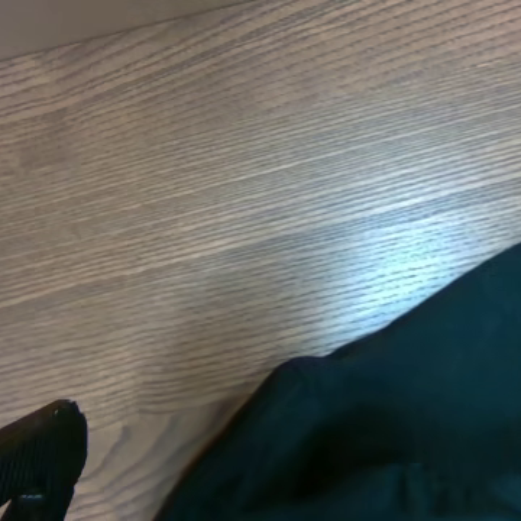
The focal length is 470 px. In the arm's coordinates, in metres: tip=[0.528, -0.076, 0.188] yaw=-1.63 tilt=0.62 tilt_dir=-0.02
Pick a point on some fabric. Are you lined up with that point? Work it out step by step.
Fabric: pixel (381, 431)
Spot straight below the gripper: (320, 369)
Offset right in the image ≈ 0.036 m
Offset up in the image ≈ -0.036 m
Image right, in the arm's axes = (cos(yaw), sin(yaw)) = (cos(-1.63), sin(-1.63)) = (-0.059, -0.998)
Image up, in the arm's axes = (-sin(yaw), cos(yaw)) = (0.998, -0.059)
Move = offset right × image right + offset up × image up = 0.036 × (-0.059, -0.998) + (-0.036) × (0.998, -0.059) = (-0.038, -0.034) m
Target = tip + move = (0.528, -0.076) + (-0.038, -0.034) = (0.490, -0.110) m
Length of the move = √((-0.038)² + (-0.034)²) = 0.051 m
Lined up (within 0.02 m)? 0.051 ≥ 0.02, so no
